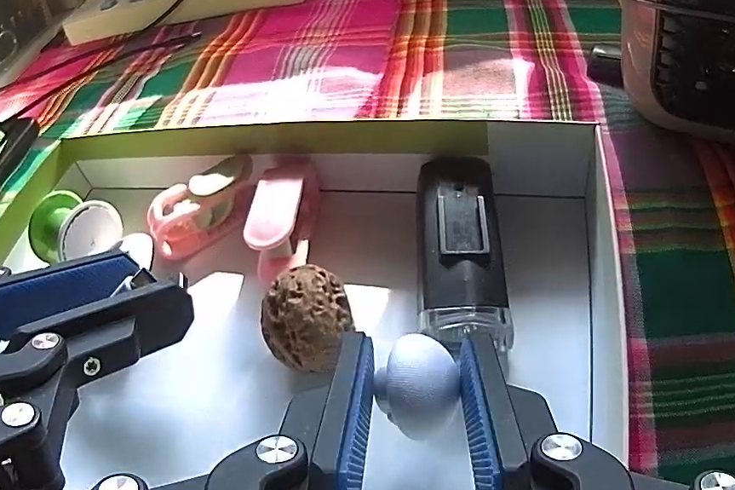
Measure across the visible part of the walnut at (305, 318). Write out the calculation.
Actual size: about 2.9 cm
Opposite edges: (284, 363), (328, 272)
Size in the image = sqrt((328 - 284)^2 + (363 - 272)^2) = 101 px
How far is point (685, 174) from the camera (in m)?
0.19
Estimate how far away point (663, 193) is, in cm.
18.5
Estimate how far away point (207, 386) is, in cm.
15.5
